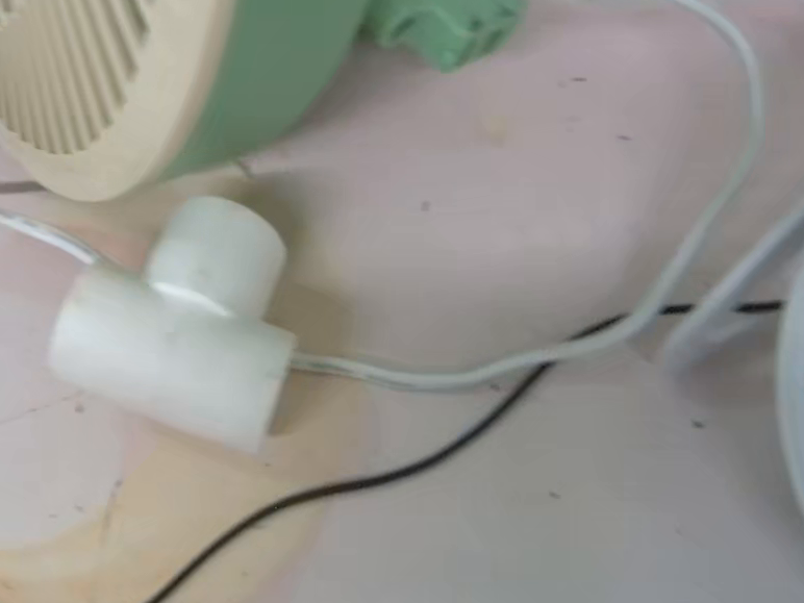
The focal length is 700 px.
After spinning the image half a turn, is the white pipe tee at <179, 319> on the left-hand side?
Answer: no
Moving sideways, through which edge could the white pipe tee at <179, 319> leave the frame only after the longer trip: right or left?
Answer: right
